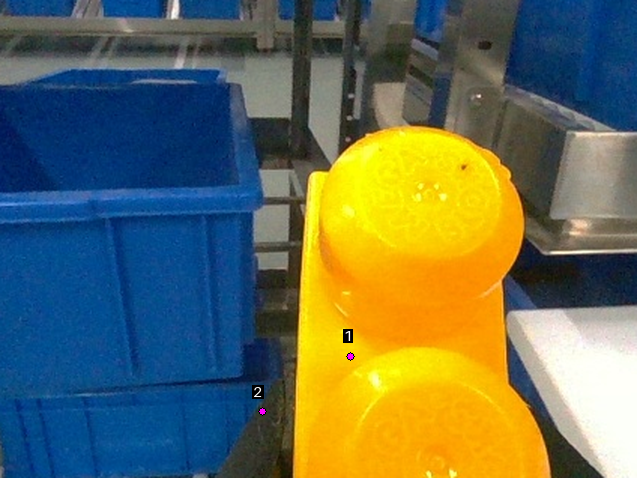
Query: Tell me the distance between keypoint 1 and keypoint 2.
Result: Around 1.5 centimetres, point to point.
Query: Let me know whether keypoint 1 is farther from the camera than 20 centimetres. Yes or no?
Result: No
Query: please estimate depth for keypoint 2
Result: 8.0 centimetres from the camera.
